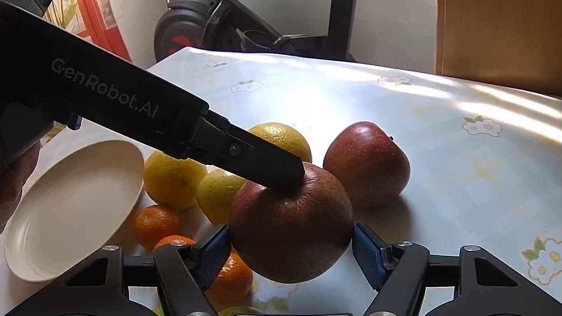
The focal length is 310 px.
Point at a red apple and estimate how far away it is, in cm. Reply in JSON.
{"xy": [372, 167], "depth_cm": 19.9}
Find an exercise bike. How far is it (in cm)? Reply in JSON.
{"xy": [205, 16], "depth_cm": 93.9}
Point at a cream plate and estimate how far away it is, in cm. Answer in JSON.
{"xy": [84, 198], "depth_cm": 29.0}
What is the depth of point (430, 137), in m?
0.286
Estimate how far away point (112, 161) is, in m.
0.318
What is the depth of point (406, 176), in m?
0.208
